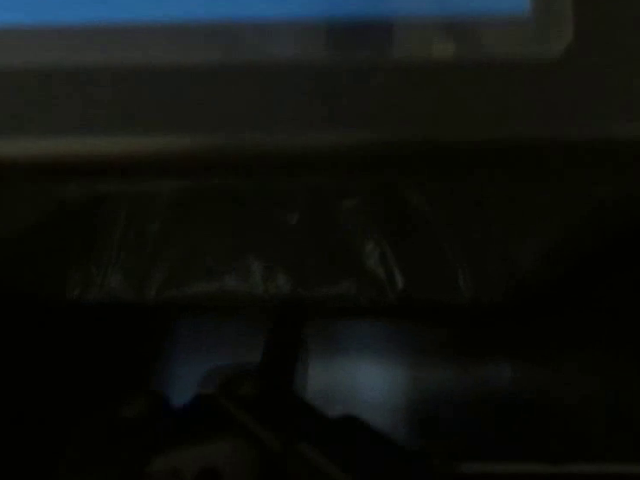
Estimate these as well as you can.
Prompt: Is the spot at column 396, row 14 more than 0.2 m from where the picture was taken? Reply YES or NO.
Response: NO.

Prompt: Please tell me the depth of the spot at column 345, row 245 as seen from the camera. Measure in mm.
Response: 486 mm.

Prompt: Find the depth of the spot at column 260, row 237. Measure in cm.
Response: 49.5 cm.

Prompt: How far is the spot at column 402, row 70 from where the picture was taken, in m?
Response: 0.104 m.

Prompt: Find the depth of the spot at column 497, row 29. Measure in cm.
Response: 10.3 cm.

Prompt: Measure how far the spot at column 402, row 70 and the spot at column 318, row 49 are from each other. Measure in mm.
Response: 15 mm.

